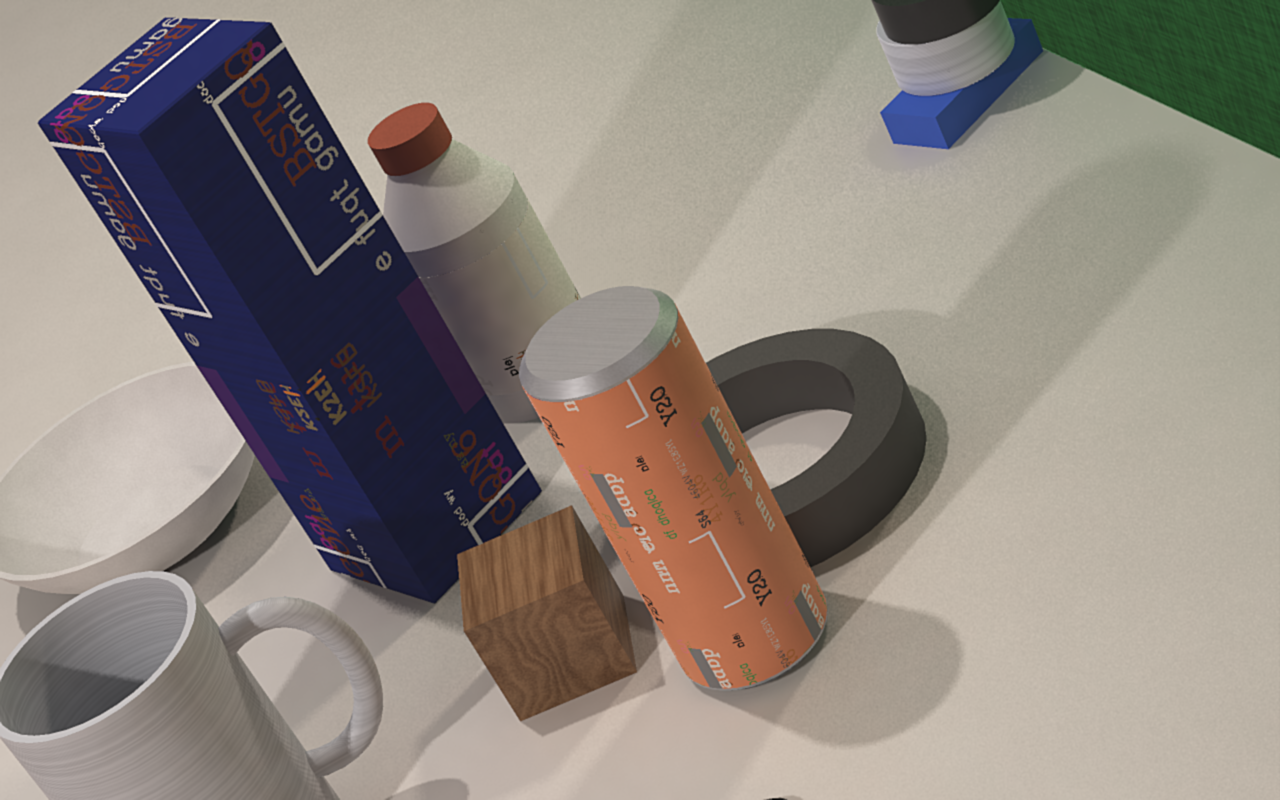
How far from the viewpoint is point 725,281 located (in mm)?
999

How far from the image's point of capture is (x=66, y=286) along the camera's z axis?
4.173 ft

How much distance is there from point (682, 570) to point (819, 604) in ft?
0.192

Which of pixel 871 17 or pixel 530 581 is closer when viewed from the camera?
pixel 530 581

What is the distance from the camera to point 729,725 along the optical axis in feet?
2.570

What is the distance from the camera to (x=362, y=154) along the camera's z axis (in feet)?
4.089

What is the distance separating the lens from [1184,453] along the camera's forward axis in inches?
31.28

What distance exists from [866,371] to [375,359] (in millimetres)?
175

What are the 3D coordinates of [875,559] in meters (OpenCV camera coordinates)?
(0.079, 0.054, 0.818)

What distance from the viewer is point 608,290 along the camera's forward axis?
756 millimetres

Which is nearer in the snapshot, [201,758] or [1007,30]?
[201,758]

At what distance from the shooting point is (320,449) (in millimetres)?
874

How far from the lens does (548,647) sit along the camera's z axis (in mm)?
814

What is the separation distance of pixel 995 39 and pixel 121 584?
431mm

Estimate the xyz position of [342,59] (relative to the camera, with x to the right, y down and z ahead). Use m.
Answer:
(-0.166, -0.190, 1.357)

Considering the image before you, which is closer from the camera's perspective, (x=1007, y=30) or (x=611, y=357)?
(x=611, y=357)

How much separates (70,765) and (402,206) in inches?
10.89
